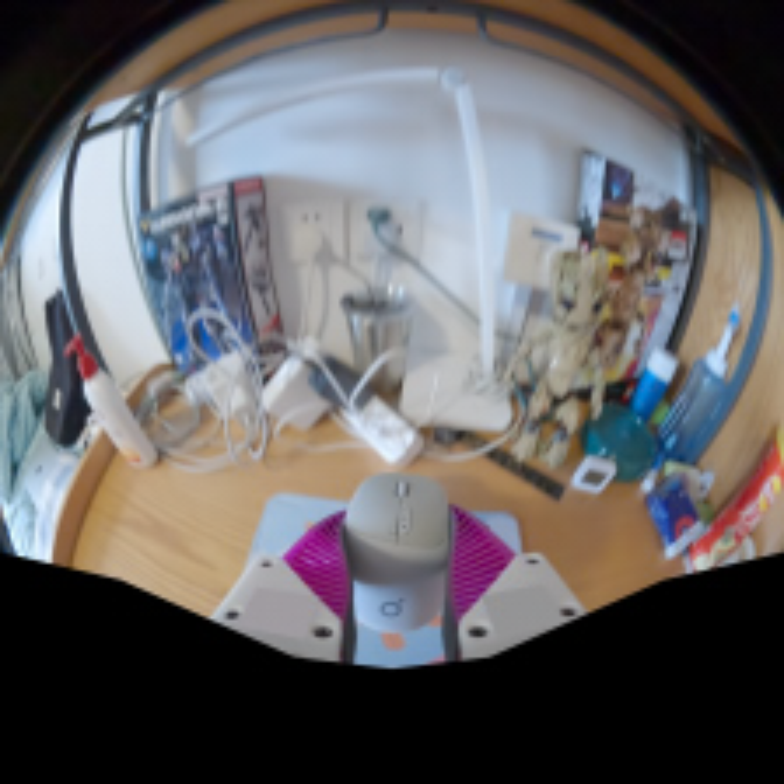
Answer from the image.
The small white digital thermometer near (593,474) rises 44 millimeters from the table.
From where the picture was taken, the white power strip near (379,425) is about 320 millimeters away.
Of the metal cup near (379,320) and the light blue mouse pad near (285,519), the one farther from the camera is the metal cup.
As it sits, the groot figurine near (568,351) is 224 millimeters tall.
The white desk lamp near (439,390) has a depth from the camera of 392 millimeters.
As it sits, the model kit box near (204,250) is 286 millimeters tall.
